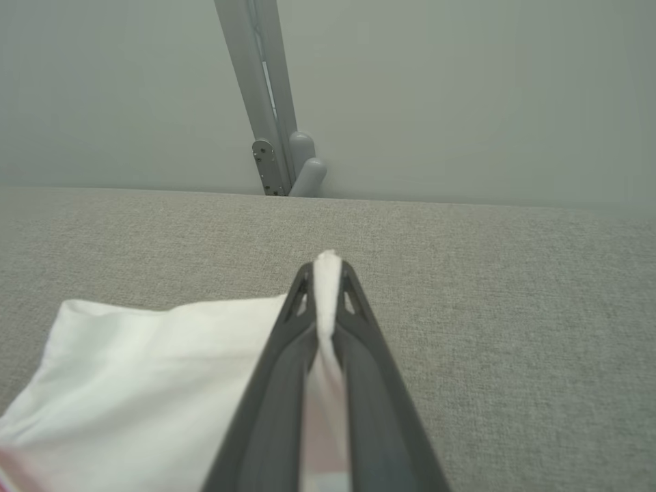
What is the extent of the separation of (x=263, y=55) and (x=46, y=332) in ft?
1.190

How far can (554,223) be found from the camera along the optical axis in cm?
22.8

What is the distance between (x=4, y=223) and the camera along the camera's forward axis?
0.851ft

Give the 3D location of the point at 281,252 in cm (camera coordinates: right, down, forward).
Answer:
(-3.0, 0.4, 21.9)

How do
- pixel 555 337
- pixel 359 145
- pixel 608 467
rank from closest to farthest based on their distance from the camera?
pixel 608 467
pixel 555 337
pixel 359 145

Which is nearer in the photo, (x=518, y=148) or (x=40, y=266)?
(x=40, y=266)

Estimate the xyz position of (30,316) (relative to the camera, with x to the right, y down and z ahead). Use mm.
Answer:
(-181, 43, 191)

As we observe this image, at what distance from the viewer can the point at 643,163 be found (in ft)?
1.411

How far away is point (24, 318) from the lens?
191mm

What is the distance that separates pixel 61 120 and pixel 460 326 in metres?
0.623

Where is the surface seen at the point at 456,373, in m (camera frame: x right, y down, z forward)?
(0.061, 0.061, 0.161)

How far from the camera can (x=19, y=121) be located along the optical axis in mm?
498

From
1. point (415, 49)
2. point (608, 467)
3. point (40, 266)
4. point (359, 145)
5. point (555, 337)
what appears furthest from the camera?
point (359, 145)

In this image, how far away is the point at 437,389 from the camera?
0.515 feet

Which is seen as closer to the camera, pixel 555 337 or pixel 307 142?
pixel 555 337

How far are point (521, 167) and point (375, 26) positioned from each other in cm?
27.0

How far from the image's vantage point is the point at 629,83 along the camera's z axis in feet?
1.200

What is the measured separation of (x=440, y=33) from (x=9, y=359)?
454mm

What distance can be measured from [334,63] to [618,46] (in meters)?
0.296

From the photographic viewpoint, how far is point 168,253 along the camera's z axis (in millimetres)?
220

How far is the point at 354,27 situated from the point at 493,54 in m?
0.154

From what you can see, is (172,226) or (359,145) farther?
(359,145)

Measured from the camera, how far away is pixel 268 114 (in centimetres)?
45.6
